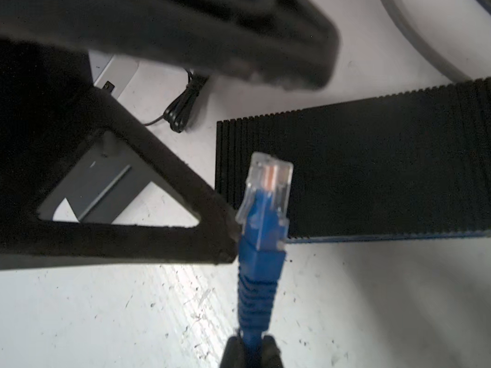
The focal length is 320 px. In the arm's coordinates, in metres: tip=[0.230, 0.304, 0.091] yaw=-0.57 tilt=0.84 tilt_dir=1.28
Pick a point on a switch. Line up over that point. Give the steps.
Switch: pixel (387, 158)
Spot straight below the gripper: (293, 323)
Gap right in the picture ~ 0.053 m
Gap up in the picture ~ 0.071 m
Picture right, in the arm's axes = (cos(yaw), sin(yaw)) = (cos(-0.57), sin(-0.57)) = (0.842, -0.540)
Picture up, in the arm's axes = (-sin(yaw), cos(yaw)) = (0.540, 0.842)
Move = gap right * picture right + gap up * picture up = 0.053 * (0.842, -0.540) + 0.071 * (0.540, 0.842) = (0.083, 0.031) m
Goal = tip + move = (0.230, 0.304) + (0.083, 0.031) = (0.313, 0.335) m
Distance to move = sqrt(0.083**2 + 0.031**2) = 0.089 m
Lined up already (within 0.02 m)? 0.089 >= 0.02, so no
